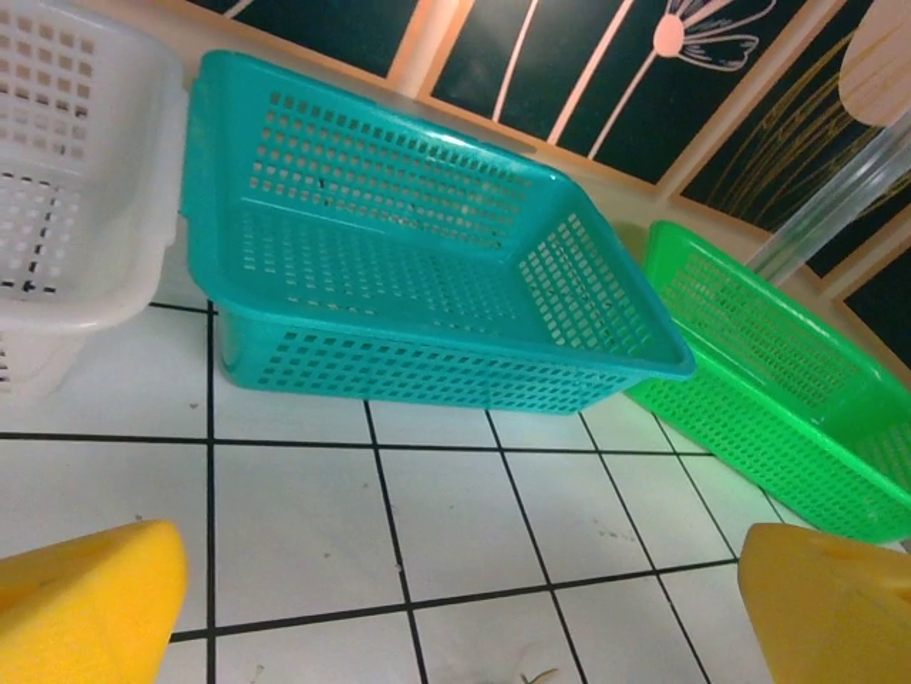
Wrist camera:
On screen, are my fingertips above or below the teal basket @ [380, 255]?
Below
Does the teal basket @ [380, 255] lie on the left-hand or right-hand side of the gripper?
Left
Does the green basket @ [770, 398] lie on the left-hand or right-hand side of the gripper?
Right
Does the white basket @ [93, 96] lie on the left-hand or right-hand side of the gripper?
Left
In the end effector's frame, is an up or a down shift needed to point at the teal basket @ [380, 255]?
Down
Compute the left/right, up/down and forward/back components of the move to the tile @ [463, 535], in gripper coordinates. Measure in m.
Right by 0.004 m, down by 0.188 m, forward by 0.191 m
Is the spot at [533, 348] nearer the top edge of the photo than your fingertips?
Yes
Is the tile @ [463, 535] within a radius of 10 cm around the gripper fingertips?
No
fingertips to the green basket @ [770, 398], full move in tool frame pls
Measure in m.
Right by 0.254 m, down by 0.167 m, forward by 0.319 m
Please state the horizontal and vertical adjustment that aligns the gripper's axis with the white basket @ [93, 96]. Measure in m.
Left by 0.238 m, up by 0.056 m
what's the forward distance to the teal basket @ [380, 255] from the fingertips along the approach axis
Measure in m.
Approx. 0.414 m
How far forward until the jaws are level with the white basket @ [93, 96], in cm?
Approx. 32.8 cm
